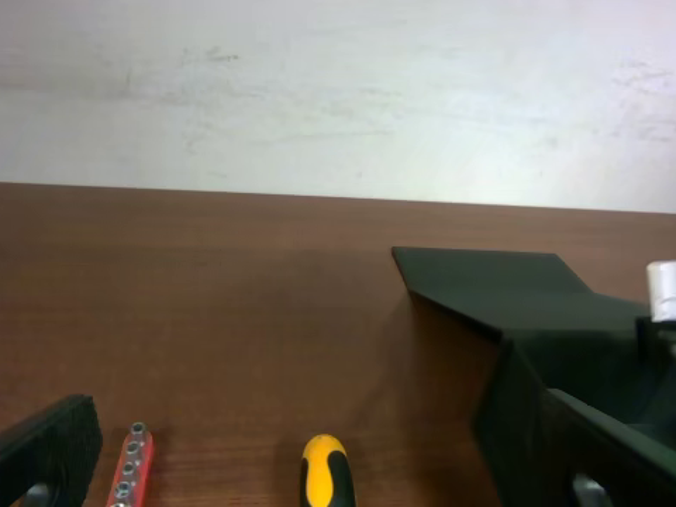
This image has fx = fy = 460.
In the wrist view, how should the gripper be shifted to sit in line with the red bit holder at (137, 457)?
Left by 4.0 in and down by 5.5 in.
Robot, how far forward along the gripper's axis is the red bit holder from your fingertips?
4.2 in.
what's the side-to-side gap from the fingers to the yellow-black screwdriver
Right by 0.2 in.
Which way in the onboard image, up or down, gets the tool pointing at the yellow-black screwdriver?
Down.
